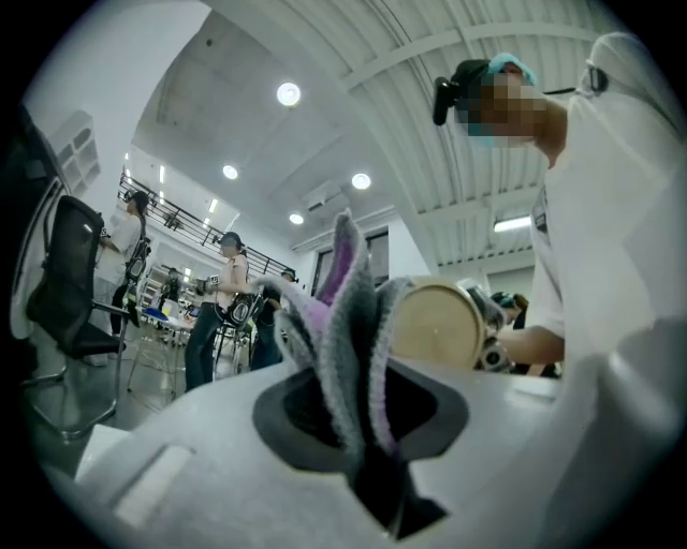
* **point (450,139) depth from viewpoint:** 1.261 metres
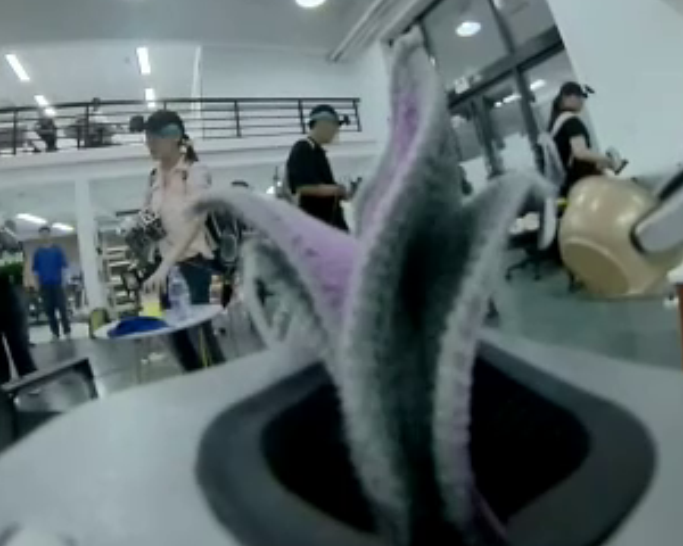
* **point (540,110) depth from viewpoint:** 3.769 metres
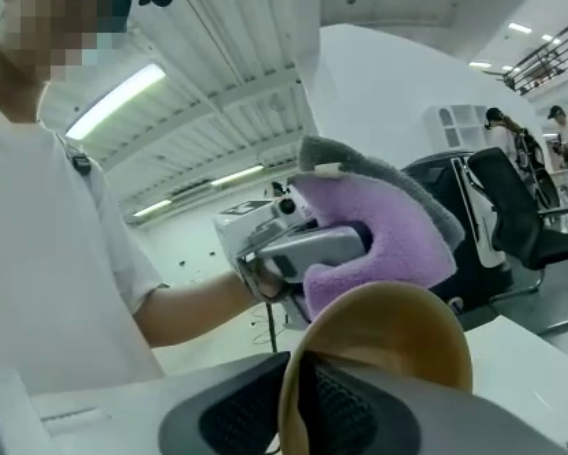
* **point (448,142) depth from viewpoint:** 2.053 metres
